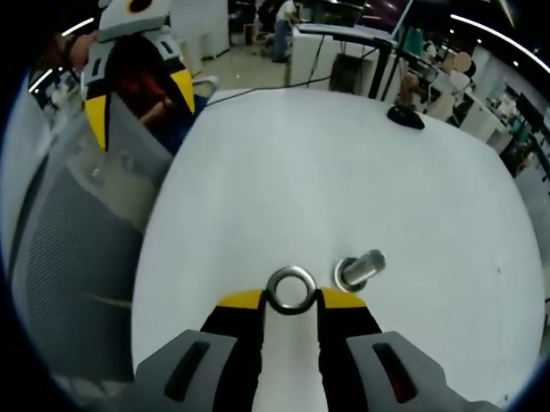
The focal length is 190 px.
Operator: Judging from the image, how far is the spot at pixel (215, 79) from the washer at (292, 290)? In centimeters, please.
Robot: Close to 99.5 centimeters.
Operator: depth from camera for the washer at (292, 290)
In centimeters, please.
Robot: Roughly 17.0 centimeters.
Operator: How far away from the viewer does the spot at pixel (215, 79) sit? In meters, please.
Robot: I'd say 0.774 meters.
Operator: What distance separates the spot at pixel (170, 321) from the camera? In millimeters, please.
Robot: Roughly 148 millimeters from the viewpoint.
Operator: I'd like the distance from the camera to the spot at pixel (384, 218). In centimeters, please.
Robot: About 20.9 centimeters from the camera.
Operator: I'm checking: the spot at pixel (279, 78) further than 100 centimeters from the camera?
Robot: Yes.
